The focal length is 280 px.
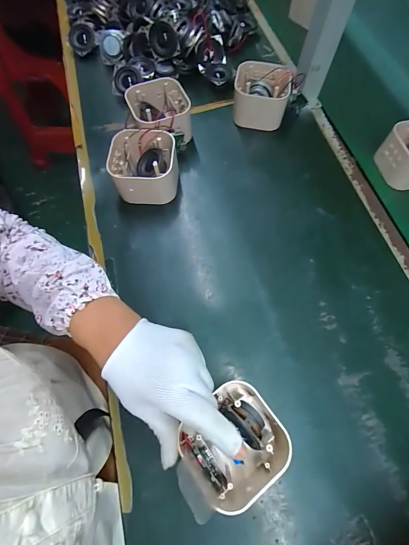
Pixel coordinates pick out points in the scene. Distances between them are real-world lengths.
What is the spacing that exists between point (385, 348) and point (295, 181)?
26.8cm

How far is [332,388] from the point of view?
321 millimetres

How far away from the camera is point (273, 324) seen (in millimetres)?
350

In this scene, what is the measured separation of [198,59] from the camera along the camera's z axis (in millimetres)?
517

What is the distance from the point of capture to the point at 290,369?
33.2 cm

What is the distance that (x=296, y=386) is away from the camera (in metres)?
0.326

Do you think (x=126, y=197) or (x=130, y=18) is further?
(x=130, y=18)

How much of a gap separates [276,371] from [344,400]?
0.271ft

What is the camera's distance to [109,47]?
1.709ft

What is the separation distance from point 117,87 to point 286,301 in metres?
0.470

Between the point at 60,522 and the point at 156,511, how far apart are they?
0.119m

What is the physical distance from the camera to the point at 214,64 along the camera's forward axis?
521 mm

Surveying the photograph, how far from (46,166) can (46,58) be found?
0.478 meters

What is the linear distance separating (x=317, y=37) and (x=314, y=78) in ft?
0.212

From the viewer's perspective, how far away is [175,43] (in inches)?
18.77

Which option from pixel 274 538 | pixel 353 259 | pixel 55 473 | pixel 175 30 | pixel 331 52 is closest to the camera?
pixel 55 473

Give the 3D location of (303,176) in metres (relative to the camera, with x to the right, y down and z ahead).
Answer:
(0.159, -0.154, 0.433)

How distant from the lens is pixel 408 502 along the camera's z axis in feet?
0.908

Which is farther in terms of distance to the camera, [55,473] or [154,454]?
[154,454]

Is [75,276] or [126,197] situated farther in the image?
[126,197]

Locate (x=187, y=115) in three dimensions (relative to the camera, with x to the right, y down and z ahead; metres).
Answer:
(-0.028, -0.276, 0.481)

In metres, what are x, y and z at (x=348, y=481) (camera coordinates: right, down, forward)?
(0.151, 0.218, 0.288)

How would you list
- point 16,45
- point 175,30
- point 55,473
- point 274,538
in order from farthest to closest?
point 16,45, point 175,30, point 274,538, point 55,473
